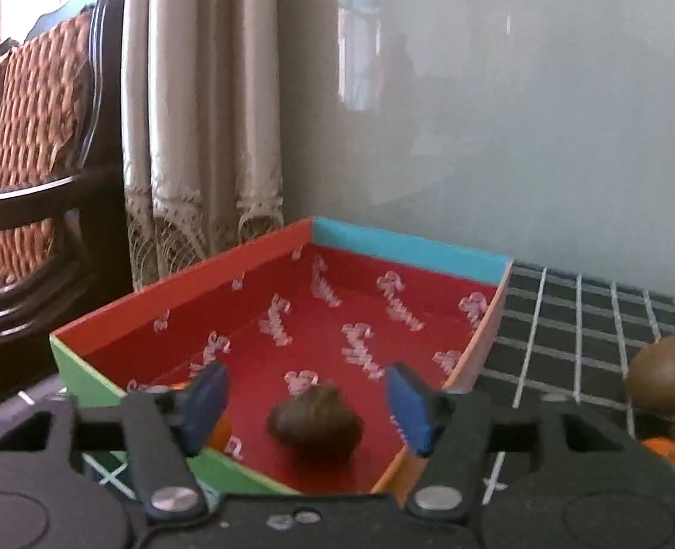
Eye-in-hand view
Looking through the camera, the surface at (x=491, y=215) is about 50 cm away.
The direct distance between the surface at (x=438, y=132) and the surface at (x=491, y=215) works out to 11 cm.
From the camera's viewpoint, the farther of the surface at (x=445, y=295) and the surface at (x=177, y=154) is the surface at (x=177, y=154).
As the crow flies, the surface at (x=177, y=154) to the surface at (x=445, y=295) is 36 cm.
